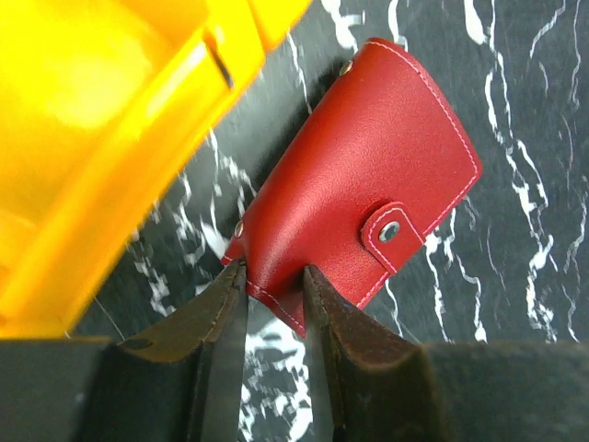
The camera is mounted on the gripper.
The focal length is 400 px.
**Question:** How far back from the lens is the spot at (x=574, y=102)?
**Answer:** Estimated at 22.5cm.

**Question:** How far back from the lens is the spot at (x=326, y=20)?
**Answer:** Estimated at 16.6cm.

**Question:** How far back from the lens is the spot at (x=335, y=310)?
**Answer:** Estimated at 9.6cm.

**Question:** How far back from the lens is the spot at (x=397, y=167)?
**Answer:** Estimated at 15.1cm.

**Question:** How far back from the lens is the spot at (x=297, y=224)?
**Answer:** Estimated at 13.9cm.

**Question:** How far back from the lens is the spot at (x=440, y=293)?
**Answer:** Estimated at 21.3cm.

